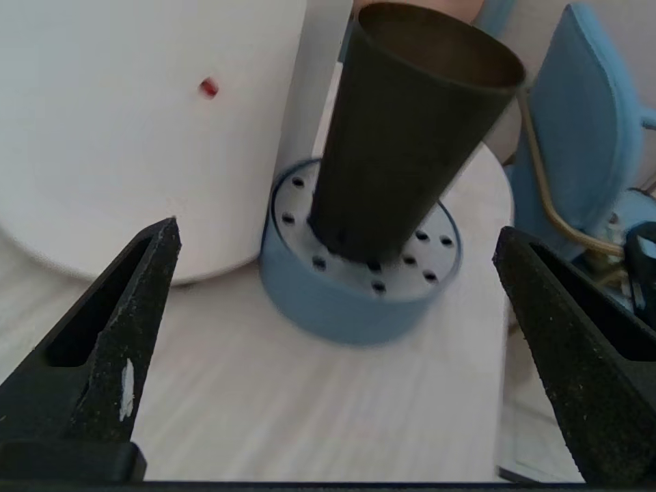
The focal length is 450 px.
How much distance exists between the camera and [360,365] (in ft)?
0.903

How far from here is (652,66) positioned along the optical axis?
1.116 metres

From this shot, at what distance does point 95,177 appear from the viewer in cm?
19.5

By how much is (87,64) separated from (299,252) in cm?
13.4

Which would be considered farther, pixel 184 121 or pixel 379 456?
pixel 379 456

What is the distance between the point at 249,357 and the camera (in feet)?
0.843

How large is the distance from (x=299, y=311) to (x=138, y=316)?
0.169m

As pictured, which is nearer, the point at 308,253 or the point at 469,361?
the point at 308,253

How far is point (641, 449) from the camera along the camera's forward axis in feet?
0.253

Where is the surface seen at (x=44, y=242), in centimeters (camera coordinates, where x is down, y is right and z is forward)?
(-0.2, -15.5, 23.1)

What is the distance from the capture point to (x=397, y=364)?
0.283 m

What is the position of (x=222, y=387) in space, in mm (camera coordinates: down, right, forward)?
(78, -59, 240)

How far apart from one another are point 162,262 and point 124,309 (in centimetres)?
2.7

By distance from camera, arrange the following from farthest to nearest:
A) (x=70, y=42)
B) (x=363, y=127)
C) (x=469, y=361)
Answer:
1. (x=469, y=361)
2. (x=363, y=127)
3. (x=70, y=42)

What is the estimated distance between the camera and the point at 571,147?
75.5 cm

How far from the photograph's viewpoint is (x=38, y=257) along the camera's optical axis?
263 mm

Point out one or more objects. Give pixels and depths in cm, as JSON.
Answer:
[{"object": "dark cup", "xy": [407, 130], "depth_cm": 18.9}, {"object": "blue-grey perforated drip tray", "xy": [337, 300], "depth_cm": 24.8}]

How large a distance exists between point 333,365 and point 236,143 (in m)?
0.144
